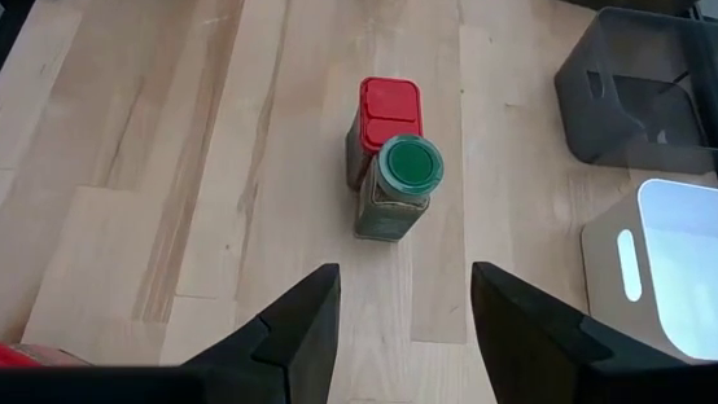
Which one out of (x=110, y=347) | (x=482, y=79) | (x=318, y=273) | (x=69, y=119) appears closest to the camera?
(x=318, y=273)

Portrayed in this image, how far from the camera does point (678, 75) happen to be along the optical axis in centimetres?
49.3

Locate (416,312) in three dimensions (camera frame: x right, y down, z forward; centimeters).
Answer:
(4.8, 9.2, 34.6)

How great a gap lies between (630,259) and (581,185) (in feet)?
0.351

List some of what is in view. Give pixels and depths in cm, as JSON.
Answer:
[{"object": "green-lidded jar", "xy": [398, 179], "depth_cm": 27.0}, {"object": "red tin", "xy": [389, 109], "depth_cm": 31.9}]

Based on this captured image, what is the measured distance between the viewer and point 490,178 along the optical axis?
0.409 meters

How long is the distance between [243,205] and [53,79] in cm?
20.3

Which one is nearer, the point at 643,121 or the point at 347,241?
the point at 347,241

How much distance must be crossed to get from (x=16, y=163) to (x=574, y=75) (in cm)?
51.8

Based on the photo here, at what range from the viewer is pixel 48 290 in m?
0.306

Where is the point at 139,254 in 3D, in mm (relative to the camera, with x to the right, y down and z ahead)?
(-171, 41, 326)

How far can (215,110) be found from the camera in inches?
15.14

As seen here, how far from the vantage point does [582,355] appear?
0.060 metres

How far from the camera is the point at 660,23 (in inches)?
16.59

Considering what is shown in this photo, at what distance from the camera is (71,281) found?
0.311 meters

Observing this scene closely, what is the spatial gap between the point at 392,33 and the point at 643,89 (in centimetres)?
30.8

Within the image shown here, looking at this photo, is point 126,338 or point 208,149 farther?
point 208,149

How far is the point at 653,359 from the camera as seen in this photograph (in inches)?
2.33
